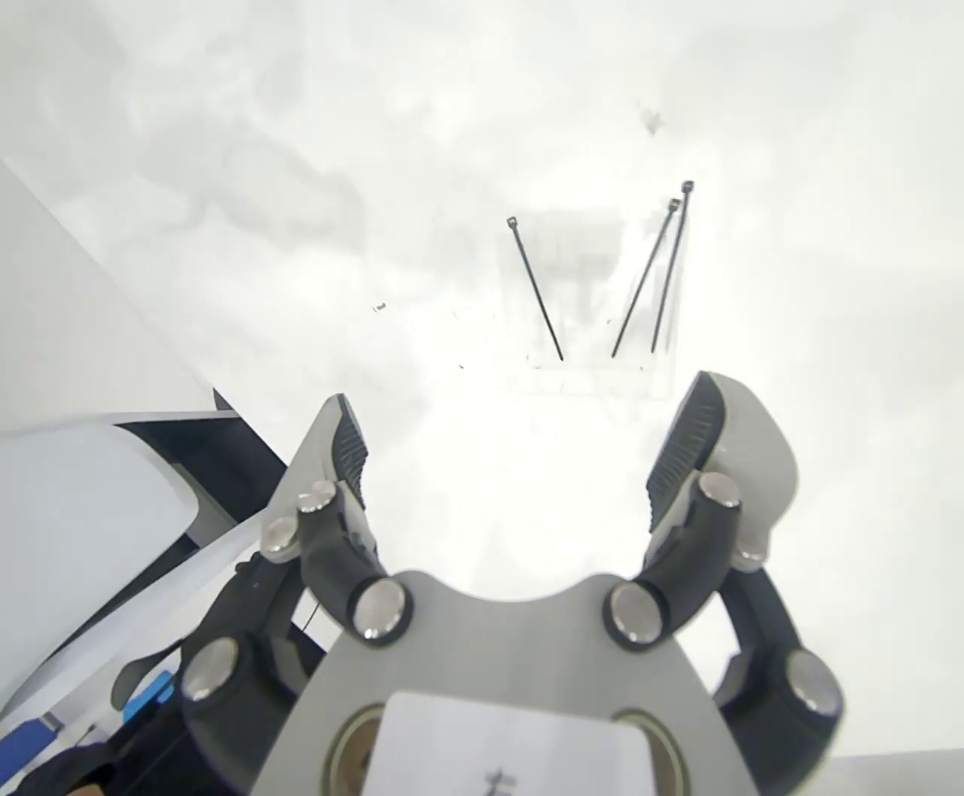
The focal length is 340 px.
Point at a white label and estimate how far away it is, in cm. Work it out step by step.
Pixel: (437, 745)
Edges: (376, 743), (647, 743)
Apparent size = 647 − 376 = 271 px
Actual size ≈ 3.8 cm
Depth = focal length × actual size ÷ apparent size = 340 × 3.8 ÷ 271 = 4.8 cm
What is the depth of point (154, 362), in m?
1.427
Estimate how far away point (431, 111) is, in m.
0.202
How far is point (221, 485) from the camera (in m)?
0.613
